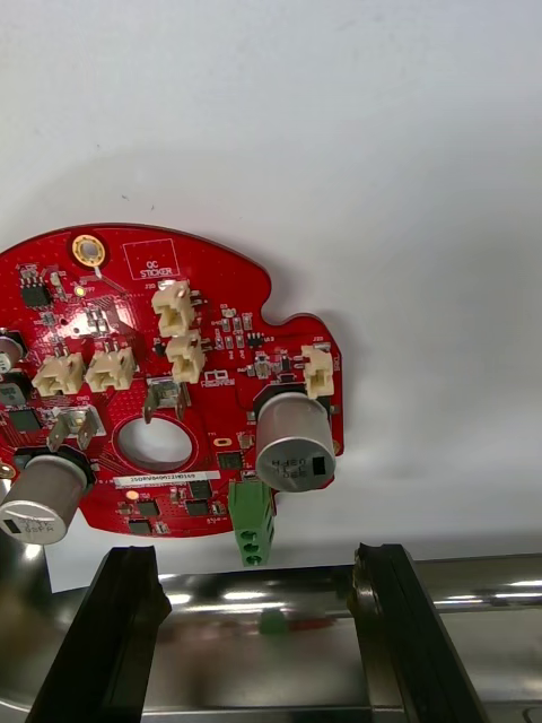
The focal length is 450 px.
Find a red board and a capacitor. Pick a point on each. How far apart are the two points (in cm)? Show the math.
Red board: at (132, 264), depth ~ 8.3 cm
Capacitor: at (293, 441), depth ~ 8.5 cm
Difference in the image plane ~ 4.5 cm
Depth difference = 8.5 - 8.3 = 0.2 cm
Distance = sqrt(difference in the image plane**2 + depth difference**2) = sqrt(4.5**2 + 0.2**2) = 4.5 cm
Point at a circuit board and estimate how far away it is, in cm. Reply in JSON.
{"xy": [87, 297], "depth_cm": 8.7}
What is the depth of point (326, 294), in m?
0.10
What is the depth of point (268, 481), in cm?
9.0
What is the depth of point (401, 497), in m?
0.12
